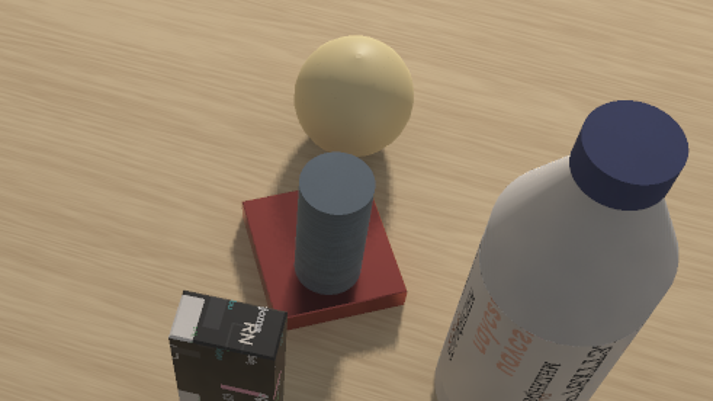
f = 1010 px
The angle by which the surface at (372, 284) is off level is 0°.
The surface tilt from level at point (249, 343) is 1°.
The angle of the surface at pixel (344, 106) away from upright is 40°.
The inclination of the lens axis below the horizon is 56°.
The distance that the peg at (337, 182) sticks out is 64mm.
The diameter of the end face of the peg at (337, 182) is 30mm.
